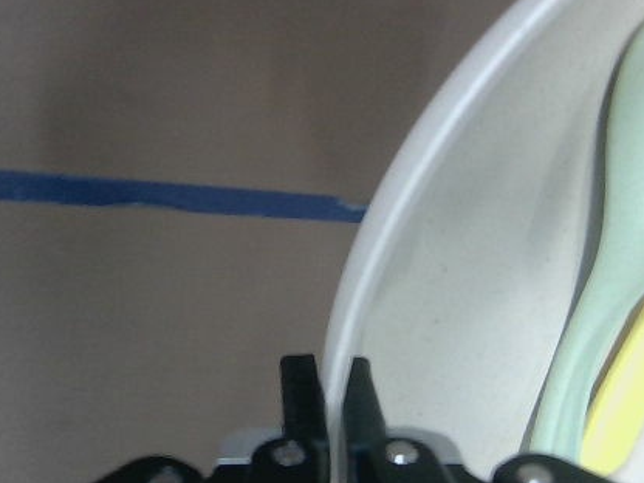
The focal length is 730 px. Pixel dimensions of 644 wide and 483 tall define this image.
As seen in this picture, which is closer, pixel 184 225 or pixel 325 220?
pixel 184 225

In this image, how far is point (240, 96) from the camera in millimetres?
232

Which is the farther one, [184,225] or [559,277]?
[184,225]

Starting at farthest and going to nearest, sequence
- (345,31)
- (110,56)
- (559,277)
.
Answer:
(345,31)
(110,56)
(559,277)

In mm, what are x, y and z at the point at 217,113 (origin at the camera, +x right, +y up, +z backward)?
(-34, 41, -232)

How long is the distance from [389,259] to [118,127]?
0.108 metres

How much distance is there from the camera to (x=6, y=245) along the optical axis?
0.224 m

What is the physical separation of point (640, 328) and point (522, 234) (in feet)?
0.204

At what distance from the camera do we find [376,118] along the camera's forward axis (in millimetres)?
254

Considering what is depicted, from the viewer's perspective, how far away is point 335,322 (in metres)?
0.143

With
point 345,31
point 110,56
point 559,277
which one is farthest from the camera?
point 345,31

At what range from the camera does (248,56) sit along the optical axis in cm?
22.8

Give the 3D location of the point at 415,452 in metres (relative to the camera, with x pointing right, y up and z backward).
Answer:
(0.014, -0.032, -0.113)

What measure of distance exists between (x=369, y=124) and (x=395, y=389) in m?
0.109

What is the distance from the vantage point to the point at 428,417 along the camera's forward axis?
0.184m

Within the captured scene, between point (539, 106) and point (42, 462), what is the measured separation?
21.3cm

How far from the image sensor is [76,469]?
0.881ft

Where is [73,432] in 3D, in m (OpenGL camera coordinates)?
(-0.091, -0.070, -0.261)

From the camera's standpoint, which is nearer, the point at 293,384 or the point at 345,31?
the point at 293,384

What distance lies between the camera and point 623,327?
207 mm

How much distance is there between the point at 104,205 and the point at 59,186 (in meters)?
0.015

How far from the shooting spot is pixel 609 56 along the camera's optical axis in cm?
16.1

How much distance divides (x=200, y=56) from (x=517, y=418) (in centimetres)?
14.1
